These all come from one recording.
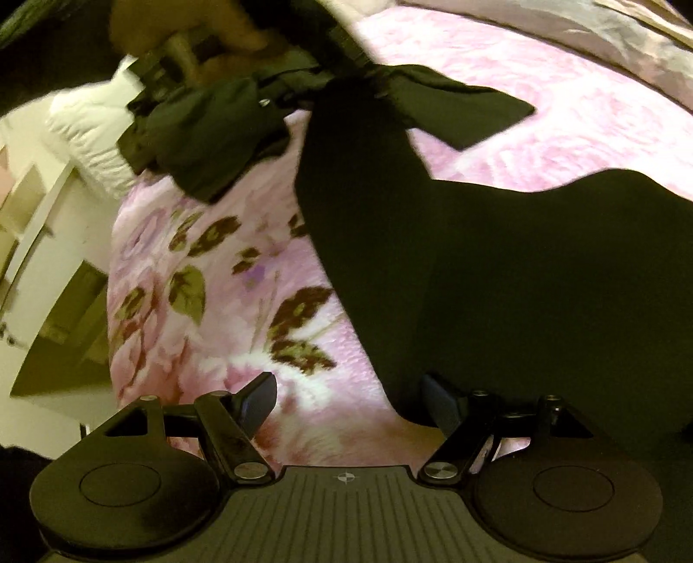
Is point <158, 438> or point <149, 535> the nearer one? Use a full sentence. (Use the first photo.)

When point <158, 438> and point <149, 535> are compared by distance to the camera, the closer is point <149, 535>.

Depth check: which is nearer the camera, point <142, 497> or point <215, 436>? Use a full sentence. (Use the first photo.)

In the comparison between point <142, 497> and point <215, 436>, the closer to the camera is point <142, 497>.

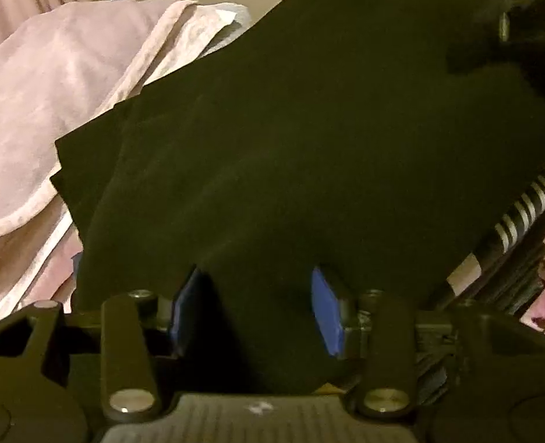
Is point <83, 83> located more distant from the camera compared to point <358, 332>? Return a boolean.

True

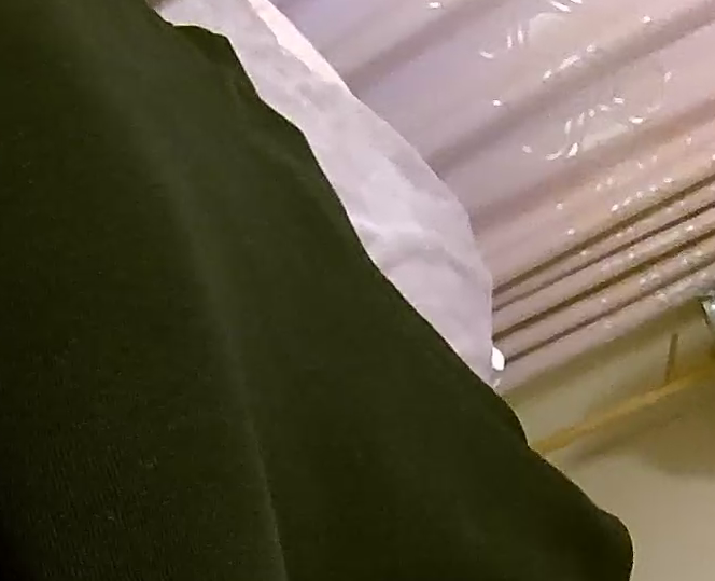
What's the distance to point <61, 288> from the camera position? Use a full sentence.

The depth at point <61, 288> is 9.9 cm.

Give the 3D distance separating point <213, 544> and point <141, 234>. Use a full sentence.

Going straight from point <213, 544> to point <141, 234> covers 4.3 cm.

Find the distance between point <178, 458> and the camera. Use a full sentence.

The range from the camera to point <178, 458> is 9.9 cm.

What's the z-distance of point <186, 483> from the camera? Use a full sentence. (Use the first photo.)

The camera is separated from point <186, 483> by 5.0 cm.

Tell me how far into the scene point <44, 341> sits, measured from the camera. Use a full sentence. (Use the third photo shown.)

The camera sees point <44, 341> at a depth of 9.6 cm.

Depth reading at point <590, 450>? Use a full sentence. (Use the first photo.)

Point <590, 450> appears at a camera distance of 5.2 cm.

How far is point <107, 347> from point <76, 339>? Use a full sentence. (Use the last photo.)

A string stretched from point <107, 347> to point <76, 339> would measure 0.4 cm.

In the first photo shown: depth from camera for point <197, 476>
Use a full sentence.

The z-distance from the camera to point <197, 476> is 5.4 cm.

